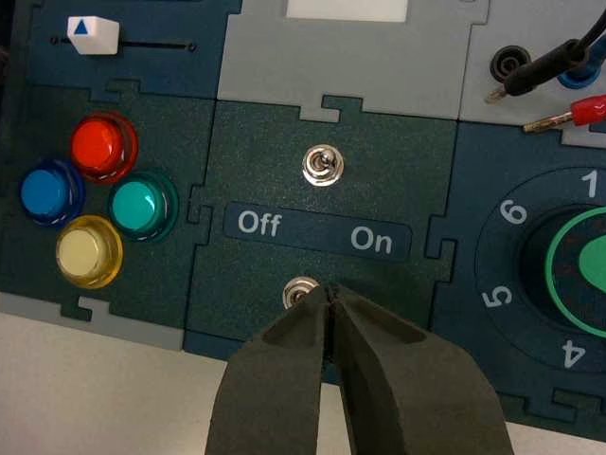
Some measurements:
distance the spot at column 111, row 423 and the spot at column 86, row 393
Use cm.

They're about 2.7 cm apart.

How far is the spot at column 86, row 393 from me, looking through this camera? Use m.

About 0.279 m.

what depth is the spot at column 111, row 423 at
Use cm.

I'd estimate 27.5 cm.

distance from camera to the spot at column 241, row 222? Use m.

0.169 m from the camera.

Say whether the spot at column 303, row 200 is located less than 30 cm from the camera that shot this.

yes

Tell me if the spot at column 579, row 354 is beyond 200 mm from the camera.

no

